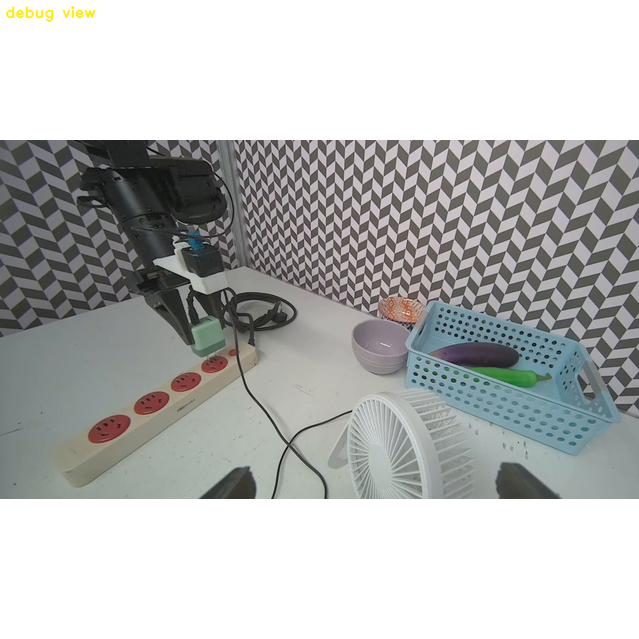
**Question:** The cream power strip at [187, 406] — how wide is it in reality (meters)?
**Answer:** 0.051

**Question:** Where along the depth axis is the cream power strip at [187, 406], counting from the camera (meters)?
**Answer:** 0.358

